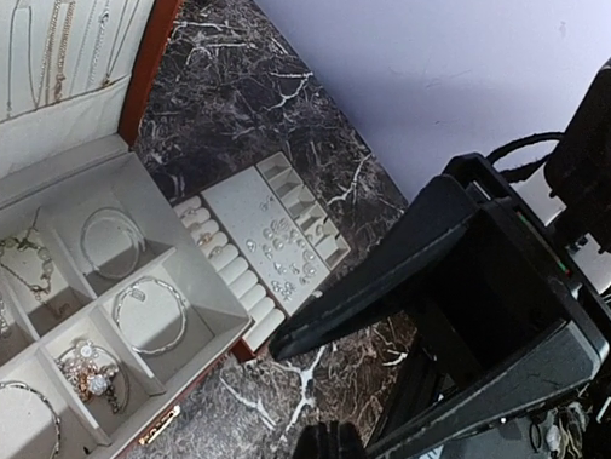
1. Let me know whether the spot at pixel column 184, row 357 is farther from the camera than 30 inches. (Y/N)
N
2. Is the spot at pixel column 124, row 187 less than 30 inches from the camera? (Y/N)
Y
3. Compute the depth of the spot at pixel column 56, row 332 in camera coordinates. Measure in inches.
That's 9.3 inches.
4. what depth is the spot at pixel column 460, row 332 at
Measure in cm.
It's 15.6 centimeters away.
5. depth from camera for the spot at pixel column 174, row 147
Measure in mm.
Maybe 418 millimeters.
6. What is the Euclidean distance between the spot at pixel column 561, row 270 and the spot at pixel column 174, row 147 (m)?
About 0.383 meters.
